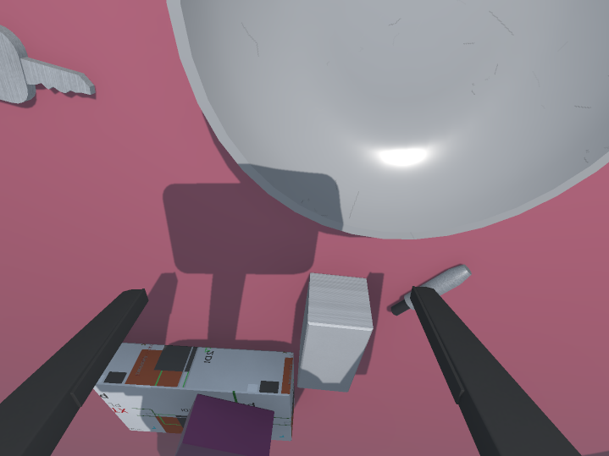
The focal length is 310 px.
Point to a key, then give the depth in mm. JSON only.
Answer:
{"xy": [32, 73], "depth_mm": 102}

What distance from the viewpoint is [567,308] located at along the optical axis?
165 mm

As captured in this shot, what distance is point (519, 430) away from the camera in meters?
0.066

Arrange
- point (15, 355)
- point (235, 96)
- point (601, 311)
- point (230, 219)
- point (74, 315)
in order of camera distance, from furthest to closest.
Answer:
point (15, 355)
point (74, 315)
point (601, 311)
point (230, 219)
point (235, 96)

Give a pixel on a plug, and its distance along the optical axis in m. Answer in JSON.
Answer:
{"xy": [438, 284], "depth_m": 0.149}

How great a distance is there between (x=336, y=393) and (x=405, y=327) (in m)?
0.097

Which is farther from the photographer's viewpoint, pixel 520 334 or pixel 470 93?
pixel 520 334

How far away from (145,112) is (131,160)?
0.022 metres

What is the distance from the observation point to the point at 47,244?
156 mm

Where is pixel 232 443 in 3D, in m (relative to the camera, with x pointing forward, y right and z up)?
(0.176, -0.041, -0.123)

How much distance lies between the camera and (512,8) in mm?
84

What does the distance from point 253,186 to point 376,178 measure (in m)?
0.050

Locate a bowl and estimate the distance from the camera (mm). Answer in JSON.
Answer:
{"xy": [403, 104], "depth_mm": 101}

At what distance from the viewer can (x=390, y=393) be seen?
236 millimetres

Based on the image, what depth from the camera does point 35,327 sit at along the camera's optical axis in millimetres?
205

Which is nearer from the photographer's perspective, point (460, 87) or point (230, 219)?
point (460, 87)

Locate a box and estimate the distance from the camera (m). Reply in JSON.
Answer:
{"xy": [334, 332], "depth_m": 0.136}

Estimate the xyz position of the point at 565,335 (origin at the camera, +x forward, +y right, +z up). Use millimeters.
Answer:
(179, 151, -62)

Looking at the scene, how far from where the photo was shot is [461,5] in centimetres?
8.4

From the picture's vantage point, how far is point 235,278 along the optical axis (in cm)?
16.4

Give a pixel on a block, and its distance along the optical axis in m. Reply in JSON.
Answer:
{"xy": [225, 429], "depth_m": 0.180}

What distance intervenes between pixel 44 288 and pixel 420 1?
227mm
